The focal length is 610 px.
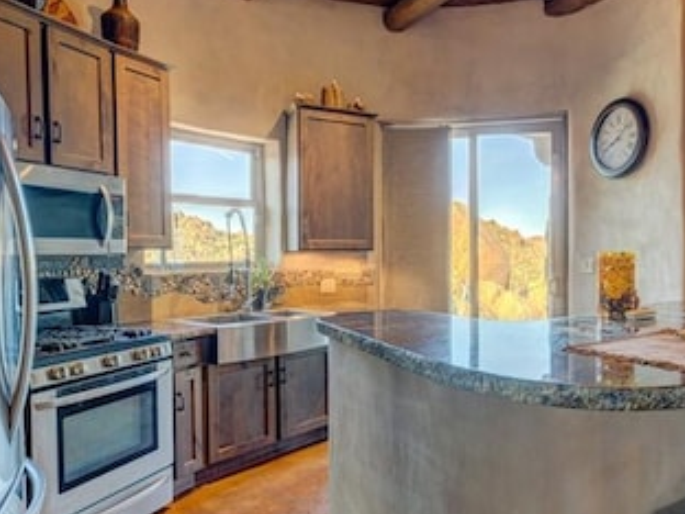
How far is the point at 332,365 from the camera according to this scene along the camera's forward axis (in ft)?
6.93

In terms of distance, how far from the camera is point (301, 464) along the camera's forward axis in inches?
150

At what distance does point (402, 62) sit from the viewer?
16.2ft

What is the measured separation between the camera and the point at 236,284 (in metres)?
4.34

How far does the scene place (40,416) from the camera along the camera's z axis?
2.55 metres

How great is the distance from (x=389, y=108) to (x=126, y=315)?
250 cm

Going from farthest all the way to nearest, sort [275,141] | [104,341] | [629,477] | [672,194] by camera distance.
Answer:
1. [275,141]
2. [672,194]
3. [104,341]
4. [629,477]

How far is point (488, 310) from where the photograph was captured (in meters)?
4.84

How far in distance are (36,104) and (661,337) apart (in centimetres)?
278

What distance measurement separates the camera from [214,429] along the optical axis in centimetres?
354

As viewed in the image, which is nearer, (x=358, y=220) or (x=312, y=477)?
(x=312, y=477)

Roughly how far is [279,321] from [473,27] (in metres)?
2.86

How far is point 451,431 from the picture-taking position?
53.6 inches

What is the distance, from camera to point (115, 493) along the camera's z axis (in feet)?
9.51

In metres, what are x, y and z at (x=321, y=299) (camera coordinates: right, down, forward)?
(-0.12, 0.33, 4.72)

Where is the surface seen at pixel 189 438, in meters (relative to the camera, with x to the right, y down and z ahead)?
(-0.79, 0.99, 3.45)

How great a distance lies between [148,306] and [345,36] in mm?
2497

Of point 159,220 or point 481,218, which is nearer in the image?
point 159,220

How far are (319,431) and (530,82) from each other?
3.04m

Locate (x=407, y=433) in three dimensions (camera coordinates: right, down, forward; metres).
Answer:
(0.18, 0.46, 1.55)

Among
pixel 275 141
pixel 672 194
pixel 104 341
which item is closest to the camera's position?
pixel 104 341

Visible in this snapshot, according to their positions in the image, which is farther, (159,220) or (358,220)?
(358,220)

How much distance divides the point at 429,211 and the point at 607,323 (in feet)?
10.2
